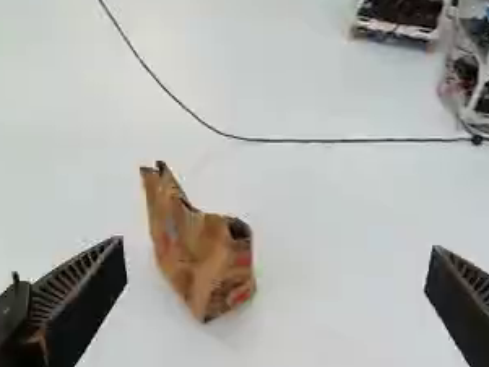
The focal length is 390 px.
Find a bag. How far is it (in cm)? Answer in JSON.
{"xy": [203, 249], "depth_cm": 100.3}
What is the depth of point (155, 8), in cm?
304.5
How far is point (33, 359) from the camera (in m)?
0.116
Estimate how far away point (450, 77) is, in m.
2.040
